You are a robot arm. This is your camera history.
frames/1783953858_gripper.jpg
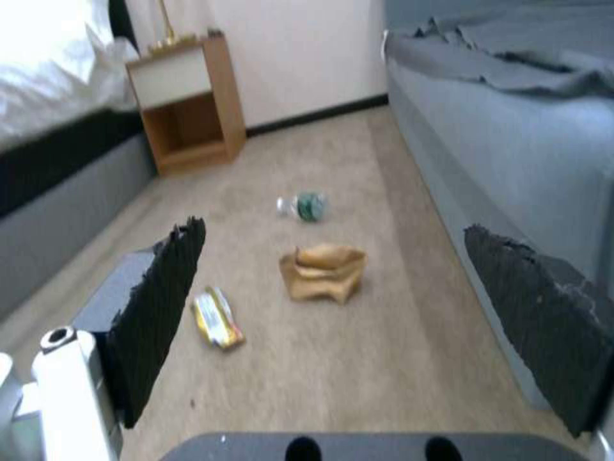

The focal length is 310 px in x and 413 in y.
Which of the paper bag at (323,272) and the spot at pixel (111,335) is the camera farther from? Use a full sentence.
From the camera's viewpoint, the farther of the paper bag at (323,272) and the spot at pixel (111,335) is the paper bag at (323,272).
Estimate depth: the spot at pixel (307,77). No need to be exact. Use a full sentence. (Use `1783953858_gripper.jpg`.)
As far as I can tell, the spot at pixel (307,77) is 1713 mm from the camera.
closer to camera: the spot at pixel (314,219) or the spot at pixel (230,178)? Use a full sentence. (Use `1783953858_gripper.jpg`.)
Of the two, the spot at pixel (314,219) and the spot at pixel (230,178), the one nearest the camera is the spot at pixel (314,219).
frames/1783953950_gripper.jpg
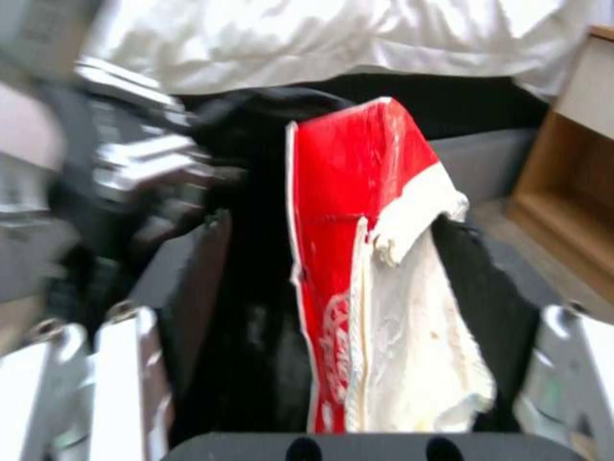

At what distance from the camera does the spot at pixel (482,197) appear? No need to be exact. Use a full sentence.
The camera's distance to the spot at pixel (482,197) comes out to 1031 mm.
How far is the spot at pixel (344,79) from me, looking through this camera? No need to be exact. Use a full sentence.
From where the picture was taken, the spot at pixel (344,79) is about 660 mm away.
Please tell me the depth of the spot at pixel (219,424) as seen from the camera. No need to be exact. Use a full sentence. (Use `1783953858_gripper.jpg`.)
The range from the camera to the spot at pixel (219,424) is 513 mm.
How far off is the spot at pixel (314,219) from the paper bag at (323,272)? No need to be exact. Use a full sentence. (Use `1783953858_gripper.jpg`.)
The distance separating the paper bag at (323,272) and the spot at pixel (314,219) is roughly 273 mm.
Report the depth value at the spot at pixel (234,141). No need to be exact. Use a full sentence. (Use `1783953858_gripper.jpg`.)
The spot at pixel (234,141) sits 1639 mm from the camera.
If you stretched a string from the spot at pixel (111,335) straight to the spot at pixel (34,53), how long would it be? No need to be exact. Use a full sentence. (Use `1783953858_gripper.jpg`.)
A straight line from the spot at pixel (111,335) to the spot at pixel (34,53) would be 1418 mm long.
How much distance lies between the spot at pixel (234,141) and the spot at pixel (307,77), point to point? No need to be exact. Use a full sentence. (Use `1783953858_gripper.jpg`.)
The real-world distance between the spot at pixel (234,141) and the spot at pixel (307,77) is approximately 481 mm.
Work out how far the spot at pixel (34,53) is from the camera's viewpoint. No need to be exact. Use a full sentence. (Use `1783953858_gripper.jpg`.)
Looking through the camera, the spot at pixel (34,53) is about 1062 mm away.
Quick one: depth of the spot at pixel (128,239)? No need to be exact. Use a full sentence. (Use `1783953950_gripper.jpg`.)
The depth of the spot at pixel (128,239) is 160 mm.
